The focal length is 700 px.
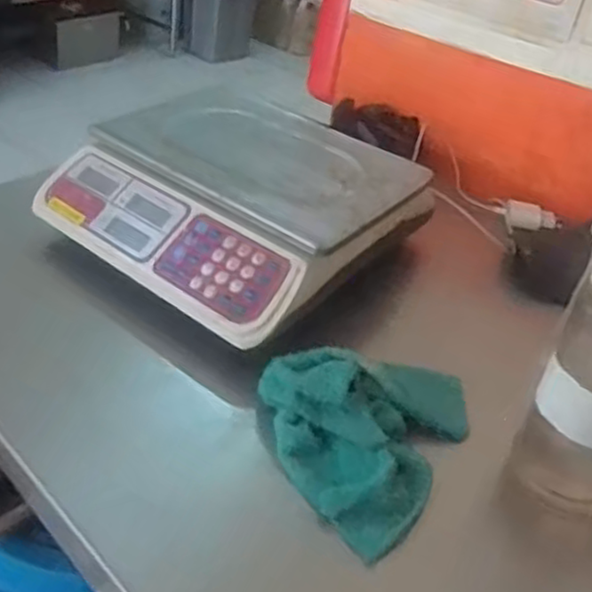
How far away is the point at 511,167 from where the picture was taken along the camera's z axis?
96.6 cm

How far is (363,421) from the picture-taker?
1.892 feet

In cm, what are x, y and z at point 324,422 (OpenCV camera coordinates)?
(2.1, 9.7, 57.3)

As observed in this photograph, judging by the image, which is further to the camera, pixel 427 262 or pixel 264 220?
pixel 427 262

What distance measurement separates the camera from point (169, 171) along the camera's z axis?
27.17 inches

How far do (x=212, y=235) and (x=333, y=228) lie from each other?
11.7 cm

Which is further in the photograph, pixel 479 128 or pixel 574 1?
pixel 479 128

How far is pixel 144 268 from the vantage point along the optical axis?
66.3 centimetres

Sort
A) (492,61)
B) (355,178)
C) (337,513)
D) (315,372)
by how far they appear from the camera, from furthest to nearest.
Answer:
(492,61) > (355,178) > (315,372) > (337,513)

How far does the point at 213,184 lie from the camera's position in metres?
0.67

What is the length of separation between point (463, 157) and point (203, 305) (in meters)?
0.51

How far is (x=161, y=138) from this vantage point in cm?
76.0

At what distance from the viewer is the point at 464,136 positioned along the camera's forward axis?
97.9 cm

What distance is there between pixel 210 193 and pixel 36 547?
1.120 ft

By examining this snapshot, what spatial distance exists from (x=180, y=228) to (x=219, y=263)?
0.202ft

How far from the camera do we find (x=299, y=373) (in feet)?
1.97

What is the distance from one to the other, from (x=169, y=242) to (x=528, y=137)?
1.713ft

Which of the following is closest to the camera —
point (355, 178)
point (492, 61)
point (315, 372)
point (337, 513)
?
point (337, 513)

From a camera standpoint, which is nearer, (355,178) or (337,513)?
(337,513)

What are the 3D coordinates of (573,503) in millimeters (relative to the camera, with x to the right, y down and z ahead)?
(208, 153, 573)

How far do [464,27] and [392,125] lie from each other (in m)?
0.16

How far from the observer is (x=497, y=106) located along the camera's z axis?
0.93 meters

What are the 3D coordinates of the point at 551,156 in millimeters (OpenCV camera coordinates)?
(334, -187, 934)
